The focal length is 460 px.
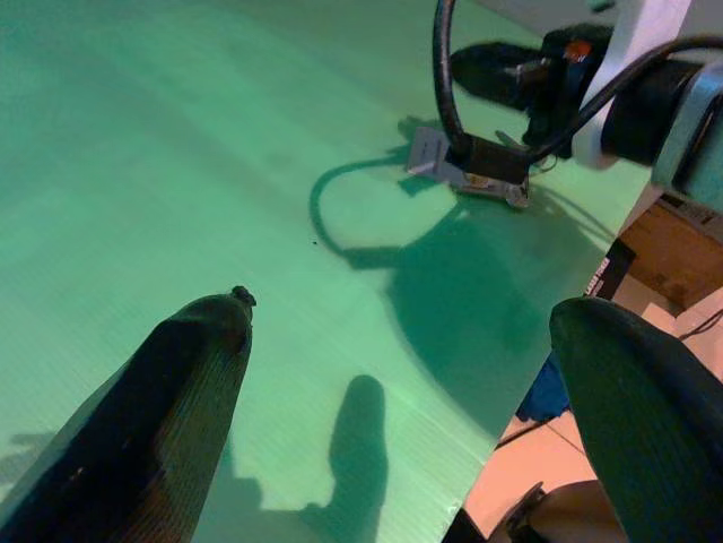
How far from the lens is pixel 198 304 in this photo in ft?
0.303

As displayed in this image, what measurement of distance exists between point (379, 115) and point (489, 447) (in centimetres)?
25.0

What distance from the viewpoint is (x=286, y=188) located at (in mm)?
282

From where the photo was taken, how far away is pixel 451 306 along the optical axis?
10.02 inches

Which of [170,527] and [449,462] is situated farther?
[449,462]

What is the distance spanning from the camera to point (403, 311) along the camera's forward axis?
0.804 ft

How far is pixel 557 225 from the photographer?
1.041 ft

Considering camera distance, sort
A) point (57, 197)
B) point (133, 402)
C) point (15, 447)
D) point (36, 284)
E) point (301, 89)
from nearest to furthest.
1. point (133, 402)
2. point (15, 447)
3. point (36, 284)
4. point (57, 197)
5. point (301, 89)

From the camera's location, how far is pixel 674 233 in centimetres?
98.7

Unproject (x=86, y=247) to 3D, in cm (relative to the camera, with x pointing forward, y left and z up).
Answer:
(22.8, 14.1, 1.3)

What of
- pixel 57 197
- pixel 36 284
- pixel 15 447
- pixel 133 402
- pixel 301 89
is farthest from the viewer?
pixel 301 89

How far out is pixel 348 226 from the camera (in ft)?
0.896

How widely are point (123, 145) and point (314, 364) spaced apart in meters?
0.183

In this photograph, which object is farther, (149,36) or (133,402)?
(149,36)

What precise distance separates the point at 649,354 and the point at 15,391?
219 millimetres

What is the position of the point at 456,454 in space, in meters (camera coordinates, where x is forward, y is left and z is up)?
(0.205, -0.040, -0.081)

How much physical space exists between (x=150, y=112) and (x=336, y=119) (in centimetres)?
12.6

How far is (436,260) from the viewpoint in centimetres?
27.2

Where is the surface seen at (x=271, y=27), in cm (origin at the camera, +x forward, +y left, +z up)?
(40.3, 8.4, 21.7)

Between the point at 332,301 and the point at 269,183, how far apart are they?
92 millimetres

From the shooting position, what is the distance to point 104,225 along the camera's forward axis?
238mm

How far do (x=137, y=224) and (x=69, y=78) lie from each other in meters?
0.145

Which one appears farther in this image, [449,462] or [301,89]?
[301,89]
